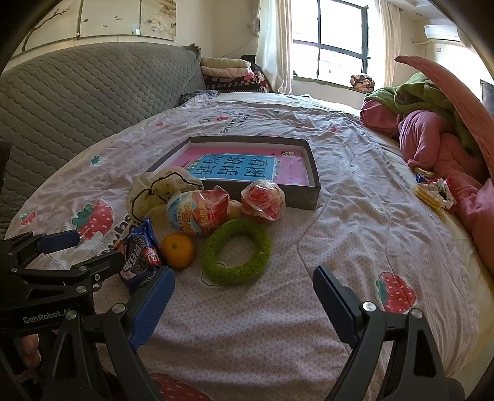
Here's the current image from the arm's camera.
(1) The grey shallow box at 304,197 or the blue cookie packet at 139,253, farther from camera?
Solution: The grey shallow box is the farther one.
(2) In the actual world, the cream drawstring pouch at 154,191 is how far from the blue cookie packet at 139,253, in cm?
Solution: The distance is about 10.7 centimetres.
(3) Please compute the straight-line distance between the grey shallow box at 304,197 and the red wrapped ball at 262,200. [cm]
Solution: Roughly 8.6 centimetres.
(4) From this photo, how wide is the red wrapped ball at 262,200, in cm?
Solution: 5.1 centimetres or so.
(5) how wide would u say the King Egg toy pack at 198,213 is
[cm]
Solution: I'd estimate 5.0 centimetres.
